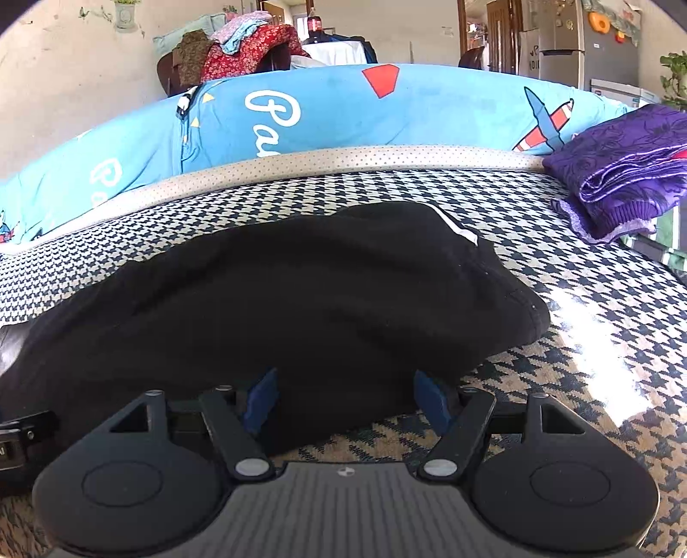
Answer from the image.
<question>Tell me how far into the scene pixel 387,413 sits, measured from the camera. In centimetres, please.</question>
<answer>about 15 cm</answer>
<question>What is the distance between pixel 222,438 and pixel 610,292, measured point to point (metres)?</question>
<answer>about 0.29 m</answer>
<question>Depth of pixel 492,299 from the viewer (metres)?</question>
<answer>about 0.17 m</answer>
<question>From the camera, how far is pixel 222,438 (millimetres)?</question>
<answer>about 66 mm</answer>
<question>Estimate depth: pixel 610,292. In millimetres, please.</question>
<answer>about 199 mm</answer>
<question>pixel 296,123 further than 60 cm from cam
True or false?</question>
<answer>false</answer>
